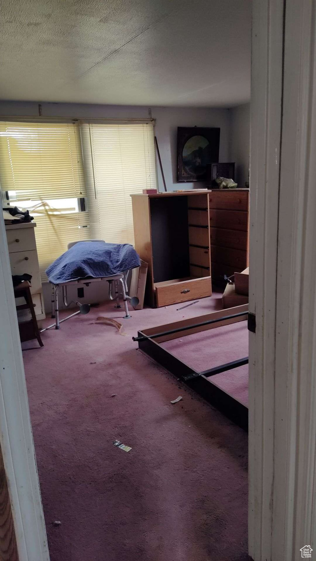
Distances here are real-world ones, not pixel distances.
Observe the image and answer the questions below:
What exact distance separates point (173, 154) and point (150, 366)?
3.18 meters

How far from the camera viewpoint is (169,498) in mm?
1718

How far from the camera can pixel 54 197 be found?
4430 millimetres

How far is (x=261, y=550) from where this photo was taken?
1325 millimetres

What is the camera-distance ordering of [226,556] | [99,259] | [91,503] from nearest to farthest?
1. [226,556]
2. [91,503]
3. [99,259]

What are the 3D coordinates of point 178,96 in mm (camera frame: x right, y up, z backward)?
(224, 2028, -4203)

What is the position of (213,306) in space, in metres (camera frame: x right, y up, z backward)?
(0.63, -0.30, -4.32)

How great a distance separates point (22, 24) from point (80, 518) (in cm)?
245

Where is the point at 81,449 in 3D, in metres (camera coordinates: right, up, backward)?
(-0.42, -0.93, -2.09)

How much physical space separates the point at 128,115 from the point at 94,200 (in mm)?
1132

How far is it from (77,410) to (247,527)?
1305mm

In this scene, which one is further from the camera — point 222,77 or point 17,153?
point 17,153

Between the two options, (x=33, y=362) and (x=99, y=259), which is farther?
(x=99, y=259)

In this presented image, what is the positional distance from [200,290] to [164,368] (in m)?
1.89

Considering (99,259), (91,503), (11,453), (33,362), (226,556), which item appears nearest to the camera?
(11,453)

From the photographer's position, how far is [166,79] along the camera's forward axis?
3.35m

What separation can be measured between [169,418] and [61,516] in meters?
0.83

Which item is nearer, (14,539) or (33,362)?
(14,539)

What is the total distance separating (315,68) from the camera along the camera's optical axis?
3.06ft

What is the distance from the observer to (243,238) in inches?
183

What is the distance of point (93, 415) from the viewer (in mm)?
2395

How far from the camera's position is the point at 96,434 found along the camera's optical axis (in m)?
2.21

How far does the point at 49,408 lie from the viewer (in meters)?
2.49
